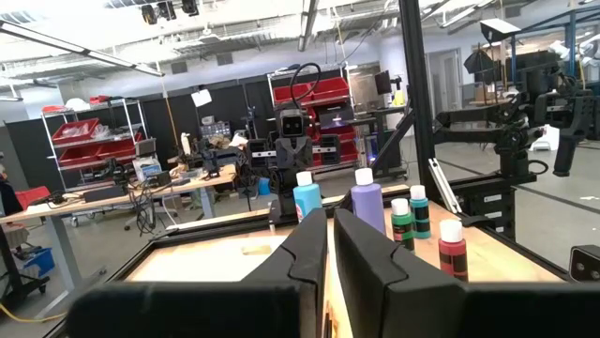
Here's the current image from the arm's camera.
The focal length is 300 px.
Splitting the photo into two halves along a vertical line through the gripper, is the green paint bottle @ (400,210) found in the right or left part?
right
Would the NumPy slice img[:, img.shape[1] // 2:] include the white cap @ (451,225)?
yes
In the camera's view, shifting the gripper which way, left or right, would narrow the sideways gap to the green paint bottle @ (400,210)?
right
